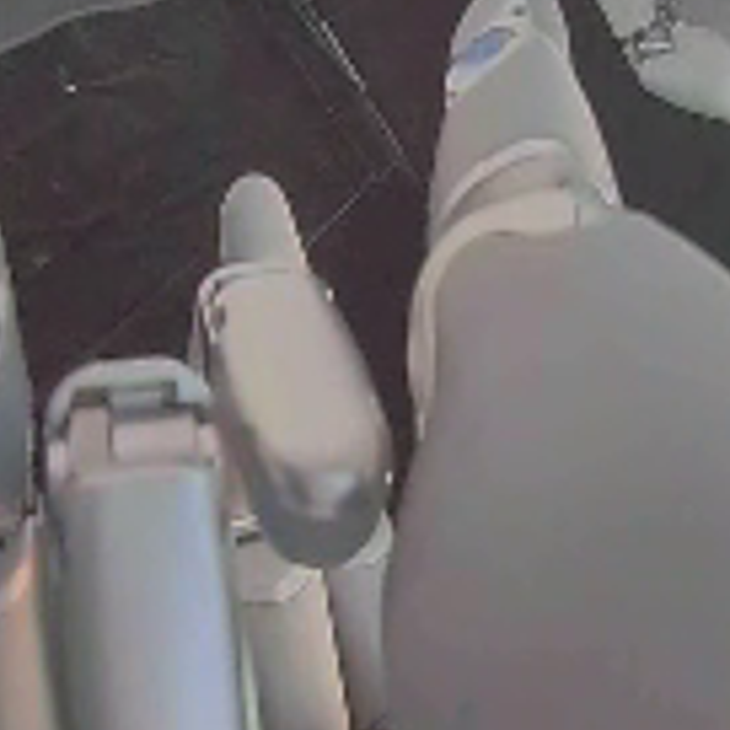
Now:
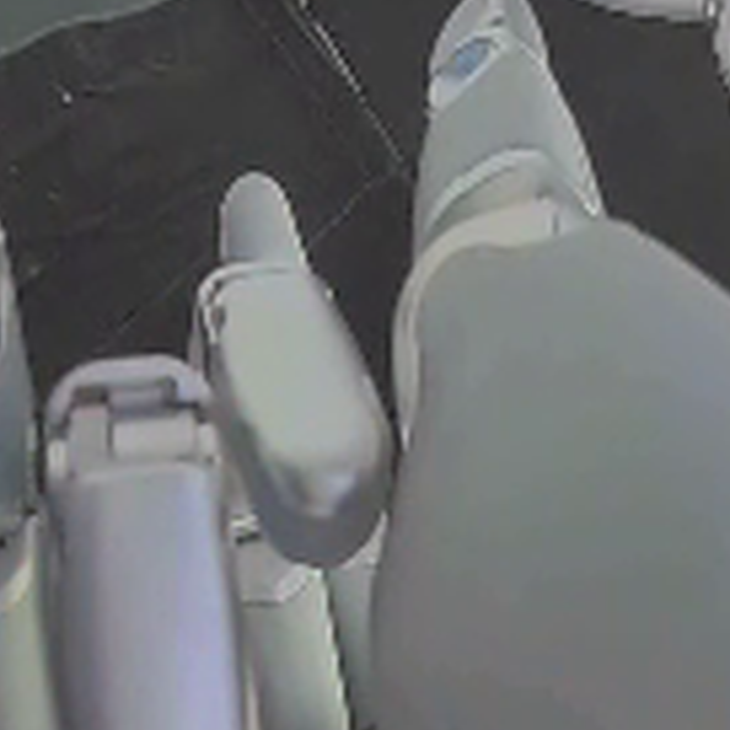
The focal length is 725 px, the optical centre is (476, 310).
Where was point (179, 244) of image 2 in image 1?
[183, 237]
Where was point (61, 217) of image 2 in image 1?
[67, 209]
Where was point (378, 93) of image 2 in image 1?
[382, 89]
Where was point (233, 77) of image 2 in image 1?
[237, 72]
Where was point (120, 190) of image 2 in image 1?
[126, 182]
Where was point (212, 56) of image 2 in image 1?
[216, 50]
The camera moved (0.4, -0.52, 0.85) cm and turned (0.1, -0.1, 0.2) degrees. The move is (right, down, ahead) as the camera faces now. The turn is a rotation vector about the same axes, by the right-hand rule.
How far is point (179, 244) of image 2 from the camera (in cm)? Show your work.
Match in image 1: (183, 237)
Lens distortion: too large to triangulate
Estimated depth ≈ 75.6 cm
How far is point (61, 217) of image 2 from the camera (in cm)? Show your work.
Match in image 1: (67, 209)
Lens distortion: too large to triangulate
Estimated depth ≈ 66.6 cm
